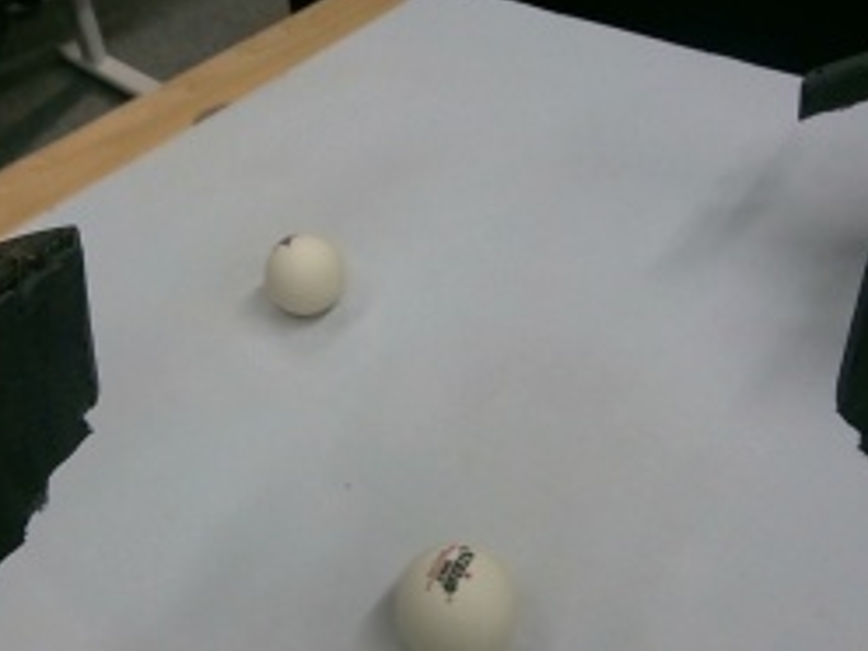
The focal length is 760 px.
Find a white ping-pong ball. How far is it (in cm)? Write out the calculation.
Location: (453, 589)
Edge pixels: (397, 596), (512, 596)
Size in the image = 512 - 397 = 115 px
Real size ≈ 3.7 cm
Depth = focal length * real size / size in the image = 760 * 3.7 / 115 = 24.5 cm
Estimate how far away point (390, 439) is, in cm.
32.6
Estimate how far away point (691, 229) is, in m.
0.423
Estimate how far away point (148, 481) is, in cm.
31.5
